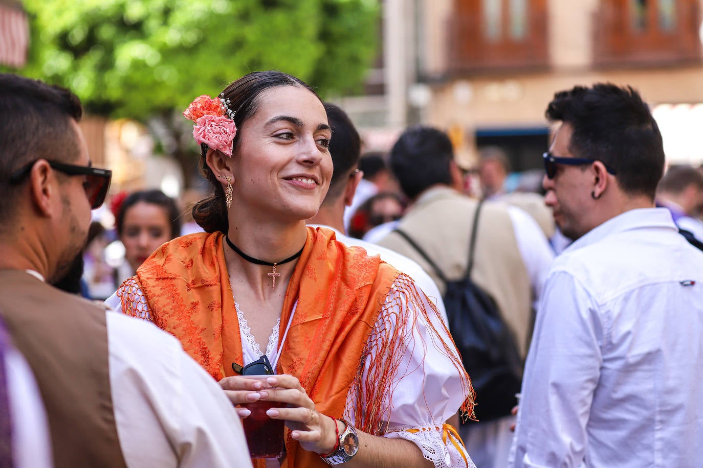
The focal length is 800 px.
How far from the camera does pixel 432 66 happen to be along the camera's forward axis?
22.5m

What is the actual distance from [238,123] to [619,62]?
67.3 feet

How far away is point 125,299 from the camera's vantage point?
93.0 inches

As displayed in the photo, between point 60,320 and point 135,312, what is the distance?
2.63 feet

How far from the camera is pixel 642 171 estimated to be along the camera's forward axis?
287cm

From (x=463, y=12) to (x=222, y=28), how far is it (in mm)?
8766

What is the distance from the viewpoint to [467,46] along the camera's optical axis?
2188 cm

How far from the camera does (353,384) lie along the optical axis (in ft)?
7.59

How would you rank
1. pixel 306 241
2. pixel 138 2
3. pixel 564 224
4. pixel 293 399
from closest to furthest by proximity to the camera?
pixel 293 399, pixel 306 241, pixel 564 224, pixel 138 2

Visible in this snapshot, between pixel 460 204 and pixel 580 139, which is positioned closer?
pixel 580 139

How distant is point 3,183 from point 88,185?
0.63ft

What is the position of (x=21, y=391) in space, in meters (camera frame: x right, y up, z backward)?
(-0.54, -0.26, -1.32)

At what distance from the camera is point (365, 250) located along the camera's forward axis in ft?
8.33

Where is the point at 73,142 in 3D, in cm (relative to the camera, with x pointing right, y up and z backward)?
(-59, 19, -170)

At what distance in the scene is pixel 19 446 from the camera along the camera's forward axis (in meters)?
1.29

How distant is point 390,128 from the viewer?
22922 mm

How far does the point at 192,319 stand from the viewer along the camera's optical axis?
90.7 inches

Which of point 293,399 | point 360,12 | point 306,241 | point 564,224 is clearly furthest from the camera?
point 360,12

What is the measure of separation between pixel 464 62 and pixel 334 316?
20541mm

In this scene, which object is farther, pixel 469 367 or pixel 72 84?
pixel 72 84

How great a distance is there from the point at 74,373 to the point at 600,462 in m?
1.82

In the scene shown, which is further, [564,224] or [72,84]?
[72,84]

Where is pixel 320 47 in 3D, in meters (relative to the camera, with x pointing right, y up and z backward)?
(-0.69, 4.11, -17.69)
